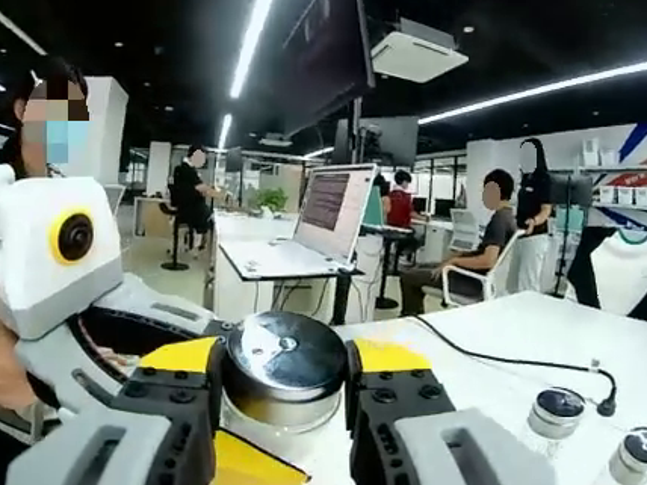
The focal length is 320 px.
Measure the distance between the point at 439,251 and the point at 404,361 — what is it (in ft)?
13.518

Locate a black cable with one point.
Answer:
(507,361)

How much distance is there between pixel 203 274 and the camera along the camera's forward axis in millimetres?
3482

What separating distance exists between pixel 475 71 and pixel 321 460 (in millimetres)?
4453

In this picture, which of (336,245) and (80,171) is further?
(80,171)

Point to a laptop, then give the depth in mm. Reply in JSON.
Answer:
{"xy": [330, 222], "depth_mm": 845}

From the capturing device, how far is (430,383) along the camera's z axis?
0.080 meters

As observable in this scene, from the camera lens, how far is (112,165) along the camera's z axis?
431.7 centimetres

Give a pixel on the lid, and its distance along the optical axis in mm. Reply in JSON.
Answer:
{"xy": [284, 360], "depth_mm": 106}

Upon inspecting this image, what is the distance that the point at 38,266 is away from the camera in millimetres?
92

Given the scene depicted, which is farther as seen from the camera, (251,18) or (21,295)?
(251,18)

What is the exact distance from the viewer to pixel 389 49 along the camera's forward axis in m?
2.654

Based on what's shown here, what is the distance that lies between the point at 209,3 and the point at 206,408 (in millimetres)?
3489

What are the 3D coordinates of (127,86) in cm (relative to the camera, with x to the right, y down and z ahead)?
(-329.8, -258.9, 417.7)

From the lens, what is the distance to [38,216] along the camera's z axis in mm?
89

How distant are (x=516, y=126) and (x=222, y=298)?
5.685 m

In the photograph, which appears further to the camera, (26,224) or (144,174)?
(144,174)

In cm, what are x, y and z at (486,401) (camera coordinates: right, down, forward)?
(25.3, 24.9, 39.9)

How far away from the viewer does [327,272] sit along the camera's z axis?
2.348 feet

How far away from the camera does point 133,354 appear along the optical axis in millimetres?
155
